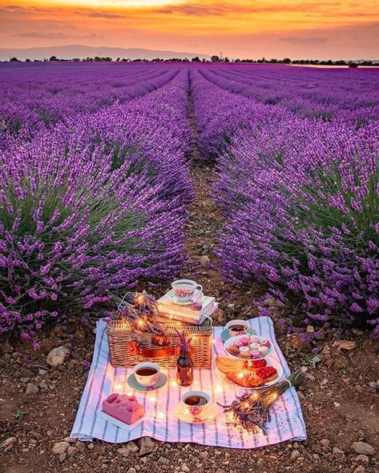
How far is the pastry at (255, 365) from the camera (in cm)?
279.7
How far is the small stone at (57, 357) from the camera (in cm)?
290.8
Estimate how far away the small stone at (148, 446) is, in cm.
235.2
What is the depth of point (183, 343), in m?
2.76
